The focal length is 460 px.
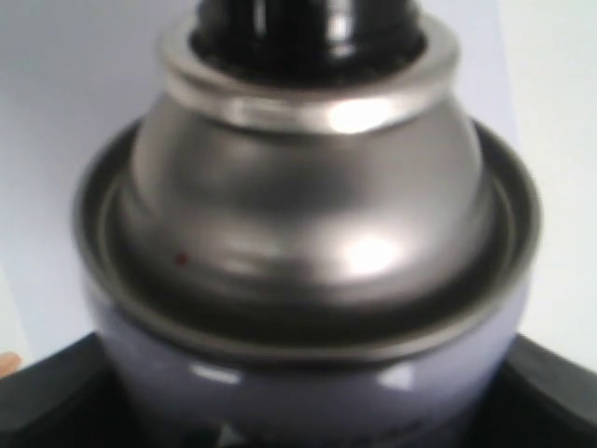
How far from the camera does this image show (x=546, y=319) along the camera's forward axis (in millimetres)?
237

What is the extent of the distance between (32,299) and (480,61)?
0.21 meters

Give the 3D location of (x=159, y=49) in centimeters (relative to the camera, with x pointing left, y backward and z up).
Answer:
(5.1, -17.0, 5.7)

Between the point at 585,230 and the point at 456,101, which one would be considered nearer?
the point at 456,101

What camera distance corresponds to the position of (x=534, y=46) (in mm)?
209

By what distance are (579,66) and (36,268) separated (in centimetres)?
24.9

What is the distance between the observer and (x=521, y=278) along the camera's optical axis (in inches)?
8.42

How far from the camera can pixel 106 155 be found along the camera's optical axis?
17.1 centimetres

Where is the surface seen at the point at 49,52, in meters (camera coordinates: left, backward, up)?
(0.086, -0.161, 0.053)

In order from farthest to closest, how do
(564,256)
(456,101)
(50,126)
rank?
(564,256)
(456,101)
(50,126)

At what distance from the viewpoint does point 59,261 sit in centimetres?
17.3

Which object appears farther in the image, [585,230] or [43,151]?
[585,230]

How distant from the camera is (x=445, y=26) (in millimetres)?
195

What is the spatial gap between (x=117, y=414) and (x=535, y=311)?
21.7cm

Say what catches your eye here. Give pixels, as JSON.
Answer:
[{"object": "nozzle", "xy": [309, 23]}, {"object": "spray can", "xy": [309, 234]}]

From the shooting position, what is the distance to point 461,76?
20.3cm

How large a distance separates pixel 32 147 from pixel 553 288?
0.796 ft

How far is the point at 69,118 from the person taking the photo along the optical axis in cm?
16.6
